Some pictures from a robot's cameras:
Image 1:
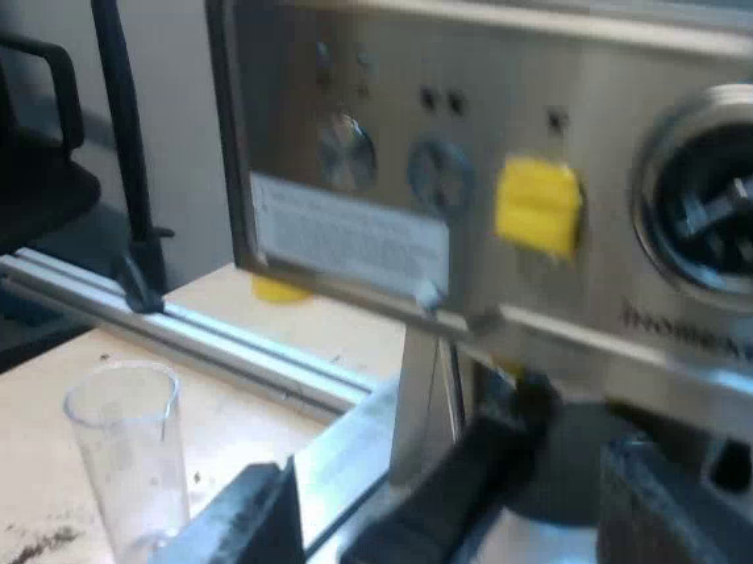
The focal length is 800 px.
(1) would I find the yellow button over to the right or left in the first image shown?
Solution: right
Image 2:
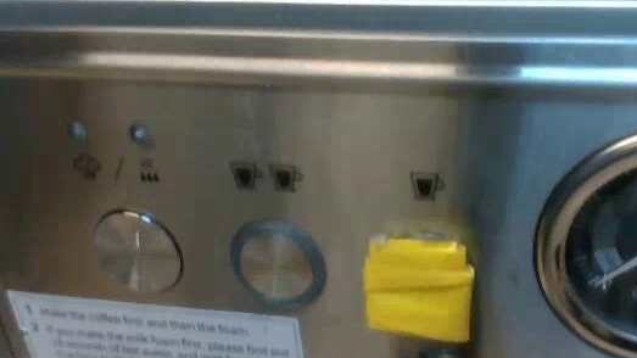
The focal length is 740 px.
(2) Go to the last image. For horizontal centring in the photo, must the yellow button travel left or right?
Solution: left
